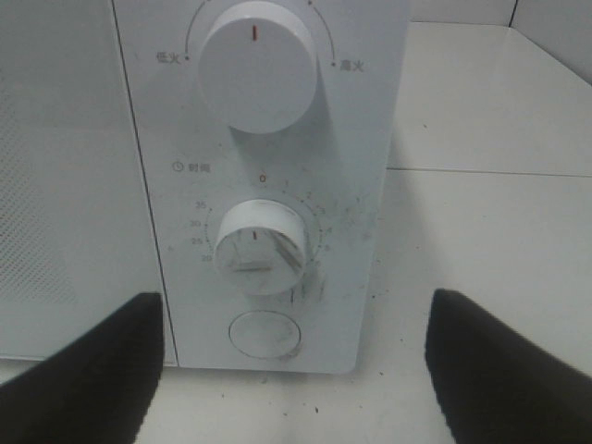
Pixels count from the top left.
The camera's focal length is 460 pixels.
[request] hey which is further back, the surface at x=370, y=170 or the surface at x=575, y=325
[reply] surface at x=575, y=325
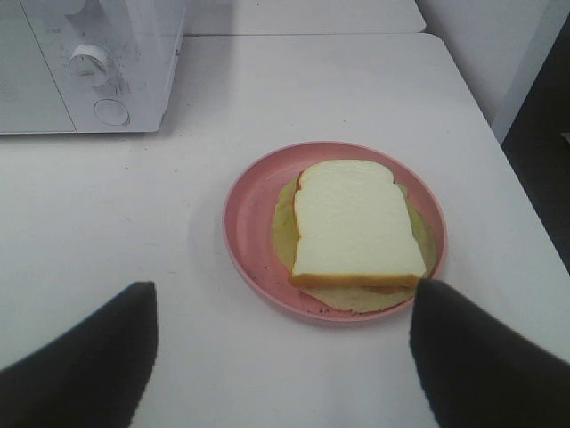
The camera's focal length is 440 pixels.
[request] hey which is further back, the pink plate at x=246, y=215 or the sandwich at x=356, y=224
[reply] pink plate
